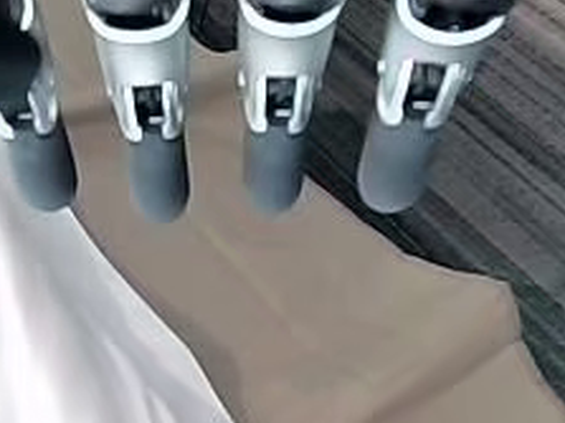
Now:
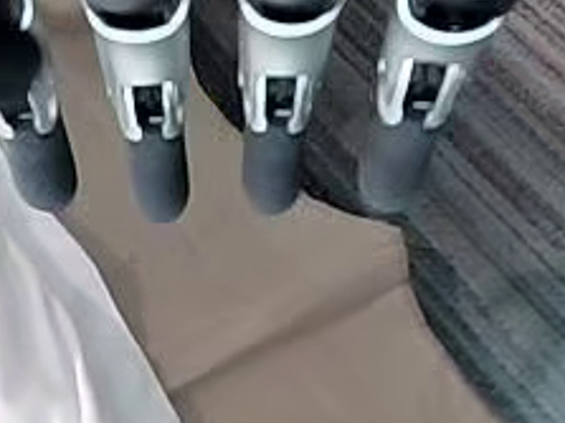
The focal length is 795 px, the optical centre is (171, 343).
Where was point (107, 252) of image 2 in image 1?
[198, 331]
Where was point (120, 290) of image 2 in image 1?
[218, 376]
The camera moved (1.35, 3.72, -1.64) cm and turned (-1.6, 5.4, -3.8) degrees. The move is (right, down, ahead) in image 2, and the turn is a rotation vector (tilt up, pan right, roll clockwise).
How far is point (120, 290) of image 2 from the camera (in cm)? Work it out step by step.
Match in image 1: (218, 376)
Lens distortion: small
Without the rotation = (218, 376) rotated by (1.6, -5.4, 3.8) degrees = (141, 354)
Shift in y = 354 - 290 = 64 px
Pixels from centre = 354 - 343 = 11 px
Depth = (focal length * move down - pixels from centre * move ahead) / shift = (795 * 3.72 - 11 * (-1.64)) / 64 = (2957.4 - (-18.04)) / 64 = 2975.44 / 64 = 46.5 cm
